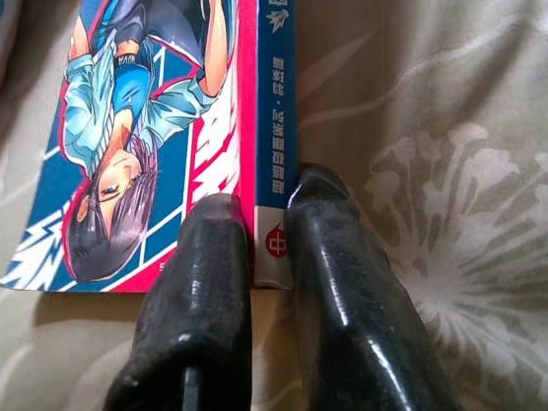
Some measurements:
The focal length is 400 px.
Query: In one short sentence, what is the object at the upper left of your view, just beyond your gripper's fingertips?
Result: It is a comic book with an illustrated character on its cover.
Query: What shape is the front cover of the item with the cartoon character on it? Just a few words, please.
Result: Rectangular.
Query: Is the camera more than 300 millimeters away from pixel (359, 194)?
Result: No.
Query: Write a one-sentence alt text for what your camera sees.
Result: Two shiny black gripper fingers reach toward the spine of a colorful comic book lying on patterned beige fabric.
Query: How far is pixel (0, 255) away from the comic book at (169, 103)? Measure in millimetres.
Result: 113
